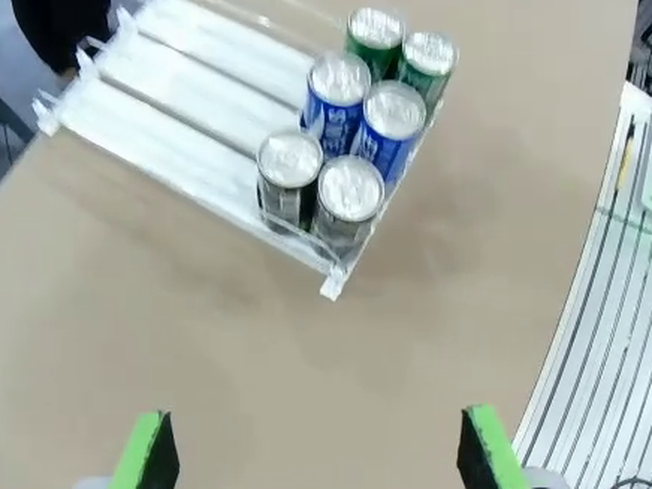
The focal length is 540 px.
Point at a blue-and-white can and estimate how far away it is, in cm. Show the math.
Position in the image: (395, 111)
Edges: (362, 118), (414, 142)
Apparent size = √((414 - 362)² + (142 - 118)²) = 57 px
Real size ≈ 4.7 cm
Depth = focal length · real size / apparent size = 540 · 4.7 / 57 = 44.5 cm
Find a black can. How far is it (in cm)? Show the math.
Position in the image: (289, 156)
Edges: (259, 181), (316, 181)
Apparent size = 316 - 259 = 57 px
Real size ≈ 4.5 cm
Depth = focal length · real size / apparent size = 540 · 4.5 / 57 = 42.6 cm
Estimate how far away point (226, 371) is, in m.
0.488
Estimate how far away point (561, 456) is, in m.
0.609
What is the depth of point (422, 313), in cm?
52.3
